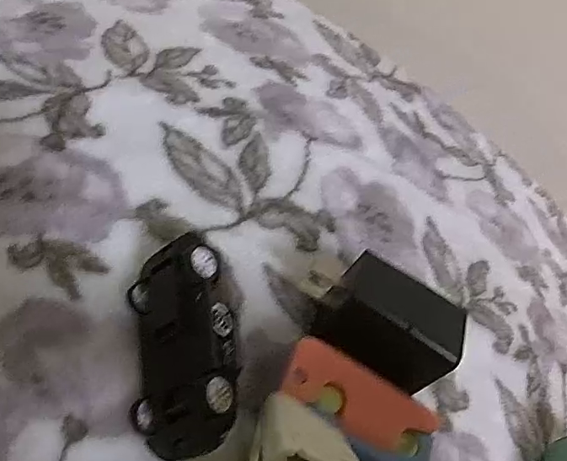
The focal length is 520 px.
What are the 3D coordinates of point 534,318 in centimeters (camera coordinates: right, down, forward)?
(16.4, 4.7, 30.4)

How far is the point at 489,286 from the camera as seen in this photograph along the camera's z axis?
0.294 meters

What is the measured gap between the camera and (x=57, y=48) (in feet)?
0.801

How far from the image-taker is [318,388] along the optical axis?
0.173 m

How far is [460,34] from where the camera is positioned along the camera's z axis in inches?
15.29

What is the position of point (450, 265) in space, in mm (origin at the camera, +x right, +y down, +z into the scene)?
(95, 16, 284)

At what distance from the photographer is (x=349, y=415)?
17.3 centimetres

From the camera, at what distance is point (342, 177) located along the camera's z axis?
11.00 inches

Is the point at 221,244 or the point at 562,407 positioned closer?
the point at 221,244

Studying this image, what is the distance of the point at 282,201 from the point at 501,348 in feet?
0.480

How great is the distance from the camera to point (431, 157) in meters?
0.344

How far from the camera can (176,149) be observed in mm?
234

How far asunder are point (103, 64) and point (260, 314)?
0.504 ft

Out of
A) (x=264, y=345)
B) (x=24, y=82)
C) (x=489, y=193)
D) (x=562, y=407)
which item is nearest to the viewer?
(x=264, y=345)

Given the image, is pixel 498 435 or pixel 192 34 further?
pixel 192 34

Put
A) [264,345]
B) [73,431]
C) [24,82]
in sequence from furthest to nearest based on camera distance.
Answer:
1. [24,82]
2. [264,345]
3. [73,431]

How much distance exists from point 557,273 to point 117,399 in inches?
13.13

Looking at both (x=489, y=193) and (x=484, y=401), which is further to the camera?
(x=489, y=193)

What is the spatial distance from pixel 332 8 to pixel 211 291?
0.323 metres

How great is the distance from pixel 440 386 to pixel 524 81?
0.946 ft

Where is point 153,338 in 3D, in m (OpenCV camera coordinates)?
(-0.042, 0.035, 0.163)

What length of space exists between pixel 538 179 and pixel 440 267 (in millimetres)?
220

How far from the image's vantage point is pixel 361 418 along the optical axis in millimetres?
175
